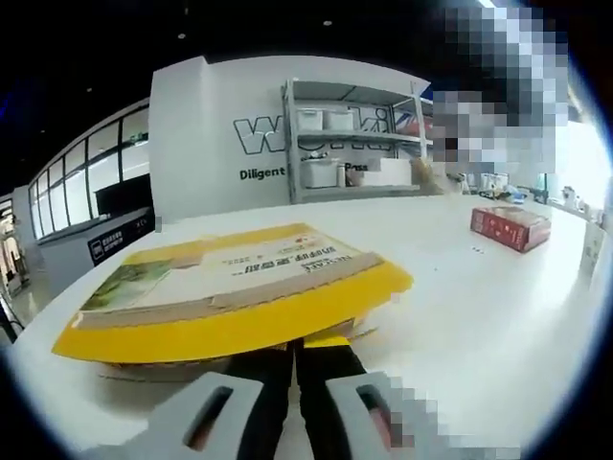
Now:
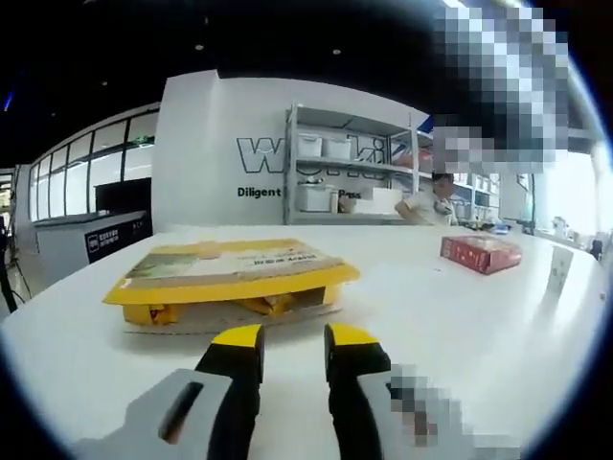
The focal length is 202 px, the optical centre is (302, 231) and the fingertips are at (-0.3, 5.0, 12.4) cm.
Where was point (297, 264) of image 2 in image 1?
[311, 269]
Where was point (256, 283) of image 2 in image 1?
[242, 315]
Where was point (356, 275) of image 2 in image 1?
[408, 284]
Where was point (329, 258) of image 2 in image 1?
[357, 253]
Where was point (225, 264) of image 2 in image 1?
[206, 275]
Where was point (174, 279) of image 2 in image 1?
[128, 313]
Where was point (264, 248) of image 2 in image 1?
[263, 241]
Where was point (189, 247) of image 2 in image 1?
[167, 251]
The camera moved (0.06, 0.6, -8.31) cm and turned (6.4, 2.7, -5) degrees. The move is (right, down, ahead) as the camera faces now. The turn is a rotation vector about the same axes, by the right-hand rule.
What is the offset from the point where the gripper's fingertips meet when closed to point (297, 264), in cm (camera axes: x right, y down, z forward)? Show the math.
Same point in image 1: (311, 269)
Lens distortion: small
Without the rotation = (311, 269) rotated by (-6.4, -2.7, 5) degrees = (297, 293)
Parallax in y = 293 - 264 = 29 px
Pixels from centre = 293 - 231 = 62 px
Depth = (focal length × move down - pixels from centre × move ahead) / parallax = (202 × 0.6 - 62 × (-8.31)) / 29 = (121.2 - (-515.22)) / 29 = 636.42 / 29 = 21.9 cm
Right of the camera = (x - centre x) × depth / focal length = (297 - 302) × 21.9 / 202 = -0.5 cm
Down from the camera = (y - centre y) × depth / focal length = (264 - 231) × 21.9 / 202 = 3.6 cm
From the fingertips = (right, down, depth) - fingertips = (-0.5, 3.6, 21.9) - (-0.3, 5.0, 12.4) = (-0.2, -1.4, 9.5) cm
Would the fingertips close on that exact spot? no
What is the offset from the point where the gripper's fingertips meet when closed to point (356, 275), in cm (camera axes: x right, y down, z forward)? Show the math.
Same point in image 1: (408, 284)
Lens distortion: significant, but it mostly cancels in the depth
Without the rotation = (408, 284) rotated by (-6.4, -2.7, 5) degrees = (394, 316)
Parallax in y = 316 - 275 = 41 px
Pixels from centre = 316 - 231 = 85 px
Depth = (focal length × move down - pixels from centre × move ahead) / parallax = (202 × 0.6 - 85 × (-8.31)) / 41 = (121.2 - (-706.35)) / 41 = 827.55 / 41 = 20.2 cm
Right of the camera ≈ 5.7 cm
Down from the camera ≈ 4.6 cm
From the fingertips = (right, down, depth) - fingertips = (5.7, 4.6, 20.2) - (-0.3, 5.0, 12.4) = (6.0, -0.4, 7.8) cm
Would the fingertips close on that exact spot? no
